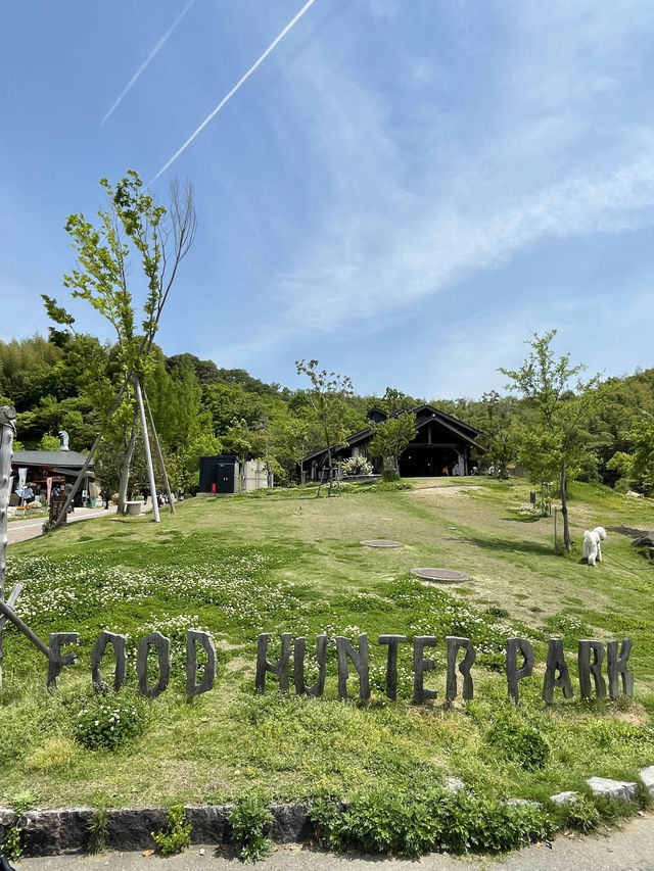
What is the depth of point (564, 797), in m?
4.957
